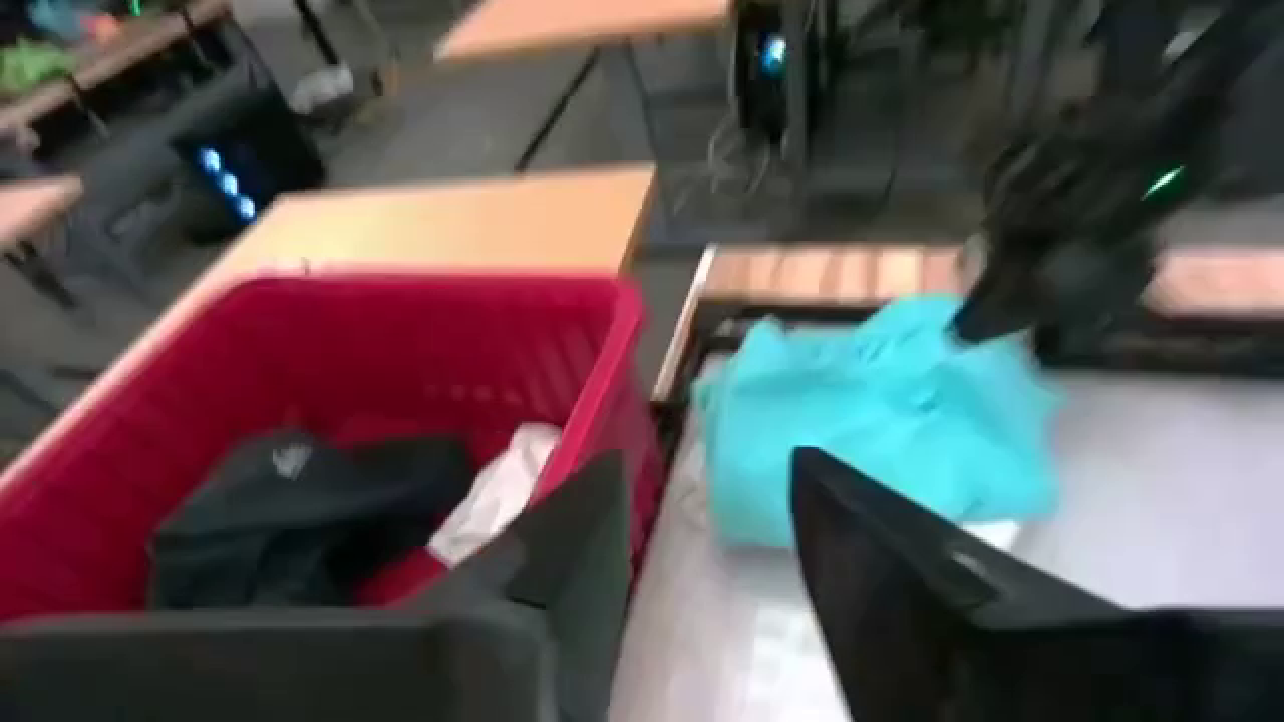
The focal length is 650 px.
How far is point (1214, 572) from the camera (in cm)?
48.1
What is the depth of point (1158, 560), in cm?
49.5
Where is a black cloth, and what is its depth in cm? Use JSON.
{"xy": [305, 512], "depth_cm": 51.7}
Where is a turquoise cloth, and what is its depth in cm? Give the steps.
Position in the image: (929, 410)
Edge pixels: (705, 437), (1058, 397)
Apparent span = √((1058 - 705)² + (437 - 397)²) = 355 px
Physical span ≈ 29.2 cm
Distance from the camera = focal length × physical span / apparent span = 650 × 29.2 / 355 = 53.5 cm
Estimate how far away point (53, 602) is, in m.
0.482
